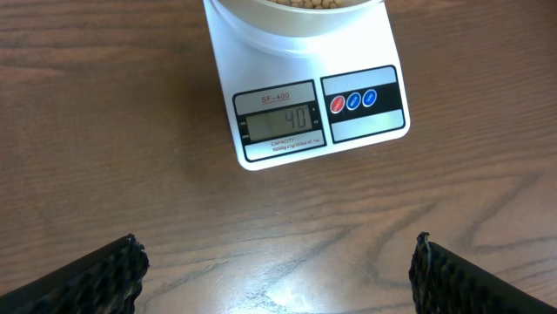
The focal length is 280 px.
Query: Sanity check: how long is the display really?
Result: 2.0 inches
